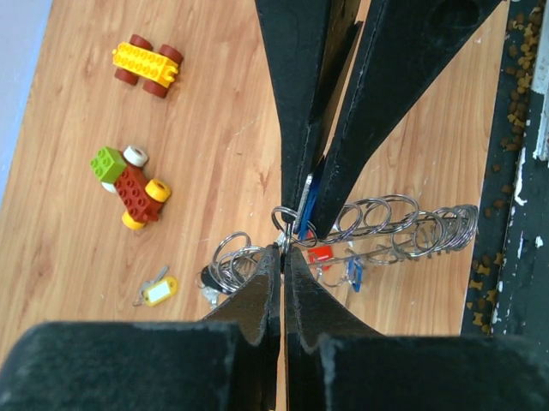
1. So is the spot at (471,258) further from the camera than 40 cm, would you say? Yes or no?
no
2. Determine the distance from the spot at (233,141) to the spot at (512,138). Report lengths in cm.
About 26.7 cm apart.
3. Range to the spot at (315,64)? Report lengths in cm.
Roughly 7.9 cm.
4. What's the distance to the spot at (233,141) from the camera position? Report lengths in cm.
The depth is 41.3 cm.
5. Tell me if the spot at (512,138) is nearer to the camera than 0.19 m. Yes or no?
no
